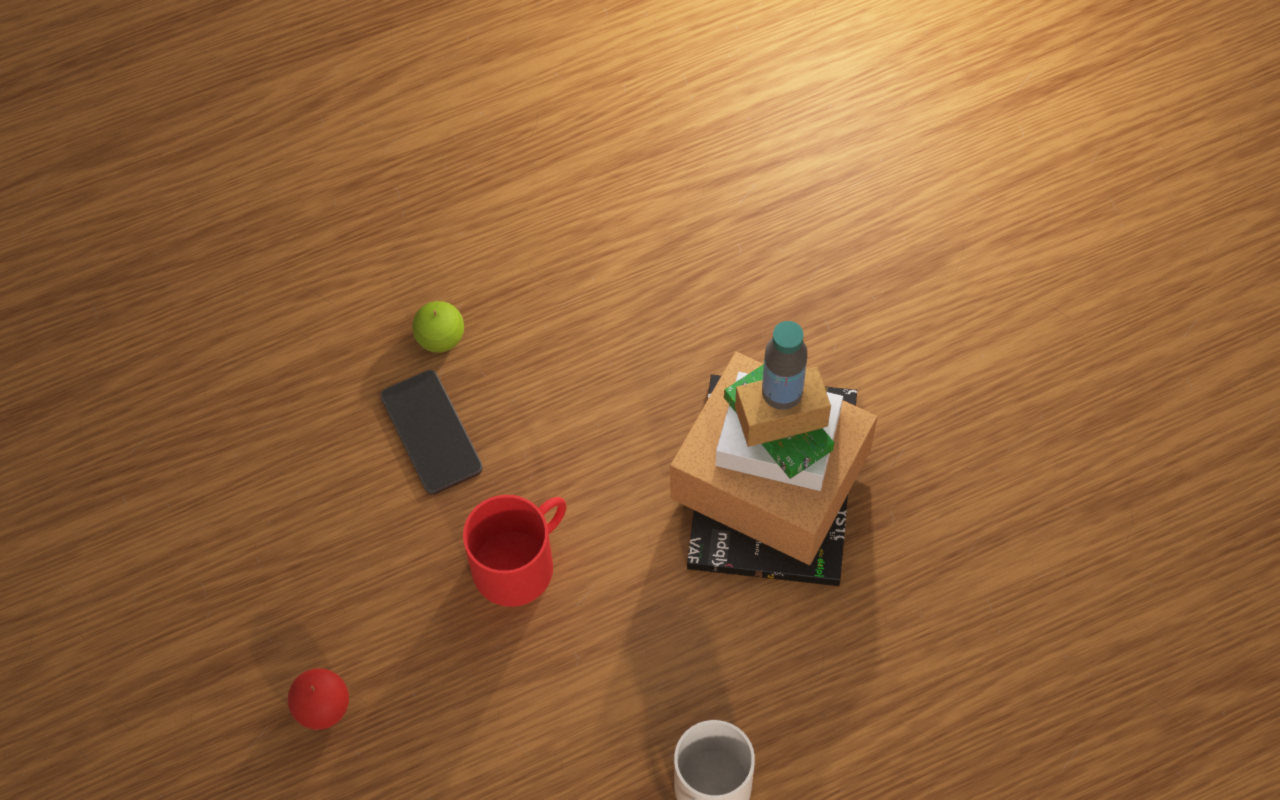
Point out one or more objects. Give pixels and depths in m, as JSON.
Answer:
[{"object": "mug", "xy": [511, 548], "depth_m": 2.245}, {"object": "phone", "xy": [431, 432], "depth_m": 2.306}]

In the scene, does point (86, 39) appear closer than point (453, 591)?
No

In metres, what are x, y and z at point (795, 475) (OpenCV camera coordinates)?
(0.164, 0.080, 2.116)

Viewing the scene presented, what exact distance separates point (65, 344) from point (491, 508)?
0.581 metres

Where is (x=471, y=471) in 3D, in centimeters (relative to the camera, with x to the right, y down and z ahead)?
(-19.1, 8.1, 228.3)

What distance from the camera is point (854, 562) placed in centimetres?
223.5

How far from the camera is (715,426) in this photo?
7.182ft

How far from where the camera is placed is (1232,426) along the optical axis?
2.301 m

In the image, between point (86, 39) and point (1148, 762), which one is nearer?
point (1148, 762)

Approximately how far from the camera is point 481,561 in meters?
2.239

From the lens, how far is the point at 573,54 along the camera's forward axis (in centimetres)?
254.8

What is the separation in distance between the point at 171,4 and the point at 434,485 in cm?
77.9

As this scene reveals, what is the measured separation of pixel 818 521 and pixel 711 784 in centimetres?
30.0

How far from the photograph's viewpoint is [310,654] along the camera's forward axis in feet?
7.211

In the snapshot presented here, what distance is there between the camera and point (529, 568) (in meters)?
2.139

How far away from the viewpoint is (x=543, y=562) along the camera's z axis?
216.3 cm

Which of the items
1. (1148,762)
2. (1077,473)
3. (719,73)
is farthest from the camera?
(719,73)

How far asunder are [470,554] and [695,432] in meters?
0.277
